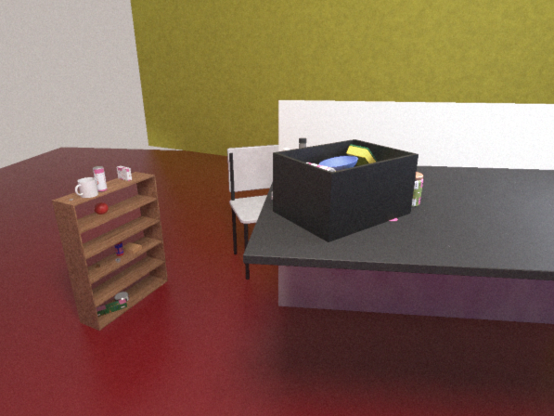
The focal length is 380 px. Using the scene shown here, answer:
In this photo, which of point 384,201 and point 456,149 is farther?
point 456,149

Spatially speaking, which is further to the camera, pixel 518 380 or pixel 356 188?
pixel 518 380

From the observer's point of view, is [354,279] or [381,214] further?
[354,279]

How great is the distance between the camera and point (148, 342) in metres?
2.098

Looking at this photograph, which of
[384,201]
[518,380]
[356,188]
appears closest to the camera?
[356,188]

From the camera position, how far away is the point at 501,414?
1.665 metres

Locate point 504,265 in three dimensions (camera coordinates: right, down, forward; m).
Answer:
(0.623, 0.156, 1.027)

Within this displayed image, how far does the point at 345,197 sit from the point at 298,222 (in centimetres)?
20.2

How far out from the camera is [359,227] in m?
1.220

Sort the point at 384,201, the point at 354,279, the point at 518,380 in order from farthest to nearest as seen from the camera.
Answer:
the point at 354,279, the point at 518,380, the point at 384,201

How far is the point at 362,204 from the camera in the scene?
3.910ft

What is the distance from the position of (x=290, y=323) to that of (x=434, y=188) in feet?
3.772

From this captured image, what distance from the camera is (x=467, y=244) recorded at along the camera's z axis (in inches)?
44.82

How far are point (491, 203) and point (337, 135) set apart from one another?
805 mm

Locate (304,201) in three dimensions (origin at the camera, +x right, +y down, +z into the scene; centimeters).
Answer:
(9.0, -2.3, 120.6)

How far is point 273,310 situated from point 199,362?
0.564 m

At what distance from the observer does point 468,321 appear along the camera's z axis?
2243 millimetres

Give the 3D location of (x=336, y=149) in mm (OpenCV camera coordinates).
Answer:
(230, -228, 1452)

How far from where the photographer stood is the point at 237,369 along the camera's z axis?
75.45 inches

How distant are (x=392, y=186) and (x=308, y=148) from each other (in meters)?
0.330

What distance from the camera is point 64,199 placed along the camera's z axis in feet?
6.494

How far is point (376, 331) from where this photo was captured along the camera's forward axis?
217.2 cm

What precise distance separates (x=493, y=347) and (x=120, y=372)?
1959mm
